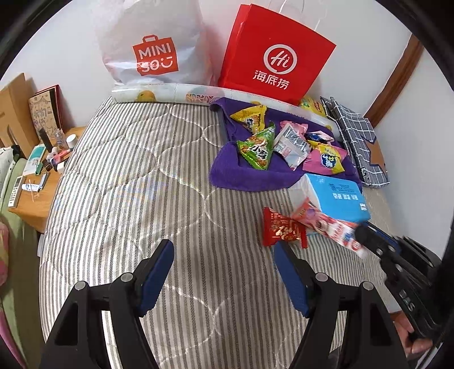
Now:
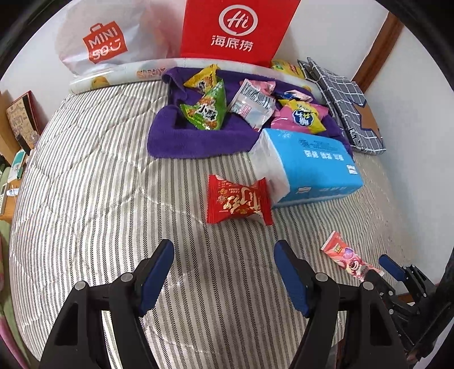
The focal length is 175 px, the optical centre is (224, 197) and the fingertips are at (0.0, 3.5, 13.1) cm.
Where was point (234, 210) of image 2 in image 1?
[284, 236]
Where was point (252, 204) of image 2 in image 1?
[296, 233]
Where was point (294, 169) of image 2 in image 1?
[326, 208]
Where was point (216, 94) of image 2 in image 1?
[269, 137]
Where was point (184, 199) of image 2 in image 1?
[243, 225]
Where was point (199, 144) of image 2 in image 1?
[255, 181]
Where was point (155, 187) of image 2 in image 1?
[219, 213]
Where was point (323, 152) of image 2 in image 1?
[345, 194]
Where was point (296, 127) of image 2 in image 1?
[322, 168]
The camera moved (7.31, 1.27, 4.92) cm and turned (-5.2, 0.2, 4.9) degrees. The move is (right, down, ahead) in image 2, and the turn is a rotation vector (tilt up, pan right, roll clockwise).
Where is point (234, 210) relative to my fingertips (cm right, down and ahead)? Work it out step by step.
Same point in image 1: (284, 236)
Lens distortion: too large to triangulate
Estimated depth ~ 17.7 cm
Right of the camera = (x - centre x) * depth / focal length = (234 - 224) * 17.7 / 175 = 1.0 cm
Down from the camera = (y - centre y) * depth / focal length = (210 - 197) * 17.7 / 175 = 1.3 cm
Offset = (right, down, depth) - fingertips = (1.0, 1.3, 17.7) - (0.0, 3.5, 13.1) = (1.0, -2.2, 4.6) cm
If I closed now, would that point be between the fingertips? no
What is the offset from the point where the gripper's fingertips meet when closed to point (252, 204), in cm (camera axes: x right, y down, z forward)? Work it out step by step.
Same point in image 1: (296, 233)
Lens distortion: too large to triangulate
Estimated depth ~ 18.1 cm
Right of the camera = (x - centre x) * depth / focal length = (252 - 224) * 18.1 / 175 = 2.9 cm
Down from the camera = (y - centre y) * depth / focal length = (204 - 197) * 18.1 / 175 = 0.7 cm
Offset = (right, down, depth) - fingertips = (2.9, 0.7, 18.1) - (0.0, 3.5, 13.1) = (2.9, -2.8, 5.0) cm
If I closed now, would that point be between the fingertips? no
